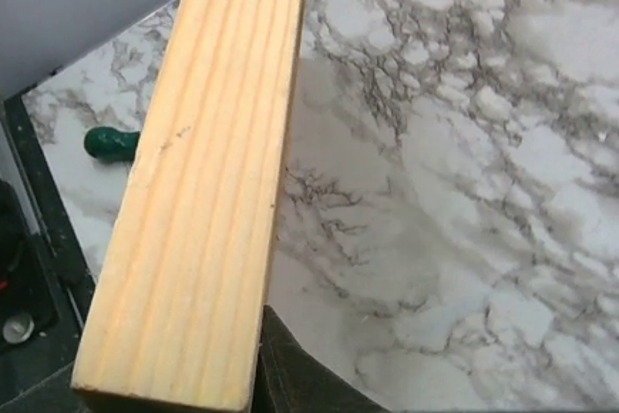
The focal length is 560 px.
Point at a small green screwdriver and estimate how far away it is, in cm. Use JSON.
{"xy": [107, 144], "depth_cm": 54.9}
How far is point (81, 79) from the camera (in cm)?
66.4
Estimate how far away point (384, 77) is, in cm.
51.1
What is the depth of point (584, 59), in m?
0.452
